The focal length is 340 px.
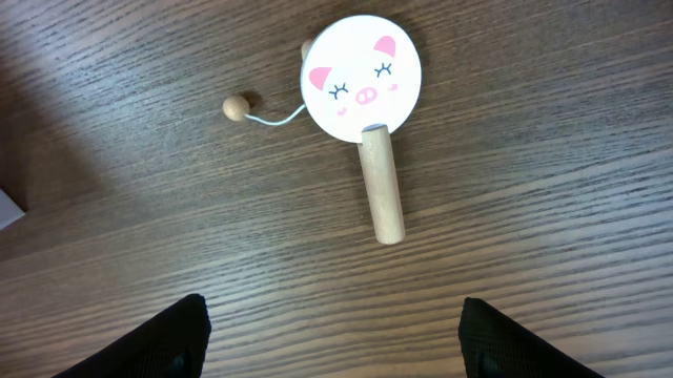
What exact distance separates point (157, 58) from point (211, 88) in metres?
0.028

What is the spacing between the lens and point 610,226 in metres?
0.169

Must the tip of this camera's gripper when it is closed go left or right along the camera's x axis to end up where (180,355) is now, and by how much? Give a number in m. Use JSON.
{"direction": "left", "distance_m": 0.035}

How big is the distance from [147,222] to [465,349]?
17.5cm

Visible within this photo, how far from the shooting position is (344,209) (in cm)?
17.9

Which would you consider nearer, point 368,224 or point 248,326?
point 368,224

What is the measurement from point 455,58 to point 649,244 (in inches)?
5.47

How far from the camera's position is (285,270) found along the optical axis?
0.197 metres

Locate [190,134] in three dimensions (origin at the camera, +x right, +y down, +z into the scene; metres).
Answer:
(-0.071, -0.026, 0.170)

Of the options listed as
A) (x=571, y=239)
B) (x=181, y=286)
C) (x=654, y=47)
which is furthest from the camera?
(x=181, y=286)

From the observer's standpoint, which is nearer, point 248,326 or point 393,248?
point 393,248

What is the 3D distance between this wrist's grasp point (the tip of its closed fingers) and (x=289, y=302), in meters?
0.119

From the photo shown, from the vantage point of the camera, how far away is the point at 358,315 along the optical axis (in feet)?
0.673

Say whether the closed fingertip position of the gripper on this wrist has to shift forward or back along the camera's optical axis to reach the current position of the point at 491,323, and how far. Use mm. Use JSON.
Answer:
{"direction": "back", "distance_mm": 18}

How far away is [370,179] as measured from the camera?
0.155m

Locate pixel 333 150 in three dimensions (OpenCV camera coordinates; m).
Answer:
(0.000, -0.018, 0.167)

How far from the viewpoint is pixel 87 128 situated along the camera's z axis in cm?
17.3

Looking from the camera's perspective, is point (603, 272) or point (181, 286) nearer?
point (603, 272)

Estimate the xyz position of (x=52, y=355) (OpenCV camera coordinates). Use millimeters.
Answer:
(-203, 121, 244)

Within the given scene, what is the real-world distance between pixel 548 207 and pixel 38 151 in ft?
0.875

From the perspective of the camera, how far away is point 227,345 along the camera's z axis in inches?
8.85

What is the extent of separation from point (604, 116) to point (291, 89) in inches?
5.51

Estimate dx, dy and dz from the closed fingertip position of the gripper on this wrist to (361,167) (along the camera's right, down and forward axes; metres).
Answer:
(0.014, -0.045, 0.074)

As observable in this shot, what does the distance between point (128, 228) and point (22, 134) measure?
0.232 feet

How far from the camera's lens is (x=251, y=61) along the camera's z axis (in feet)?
0.504

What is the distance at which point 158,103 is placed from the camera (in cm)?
16.5

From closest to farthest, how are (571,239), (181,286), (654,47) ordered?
1. (654,47)
2. (571,239)
3. (181,286)
